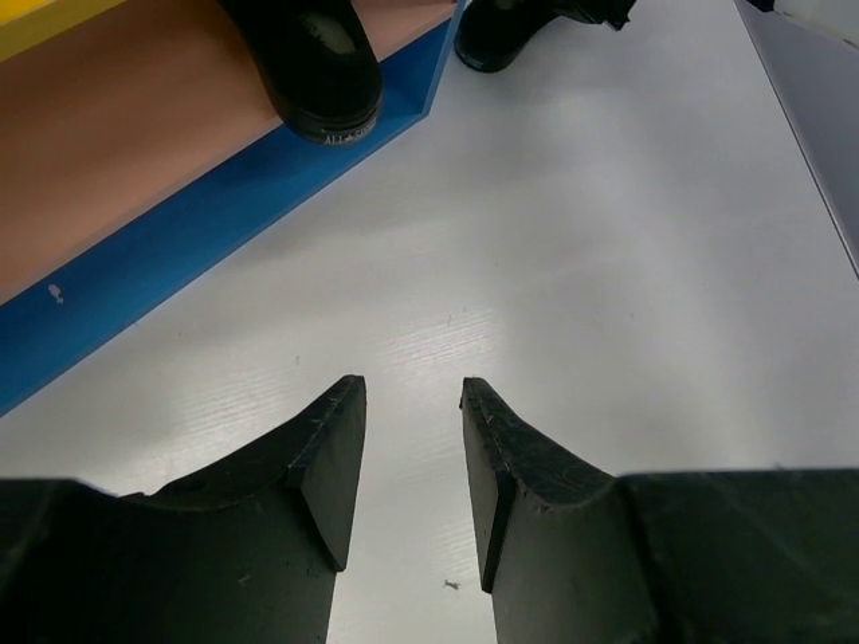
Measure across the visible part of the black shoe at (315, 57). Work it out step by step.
Physical size ≈ 6.4 cm
Opposite edges: (265, 83), (364, 32)
Size in the image = √((364 − 265)² + (83 − 32)²) = 111 px
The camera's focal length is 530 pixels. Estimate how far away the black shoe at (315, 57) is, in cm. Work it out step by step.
Distance from the camera = focal length × physical size ÷ size in the image = 530 × 6.4 ÷ 111 = 30.6 cm
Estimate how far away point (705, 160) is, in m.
0.564
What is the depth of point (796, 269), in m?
0.556
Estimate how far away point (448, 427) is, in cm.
44.3
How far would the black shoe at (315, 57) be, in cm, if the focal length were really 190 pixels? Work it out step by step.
Distance from the camera = focal length × physical size ÷ size in the image = 190 × 6.4 ÷ 111 = 11.0 cm
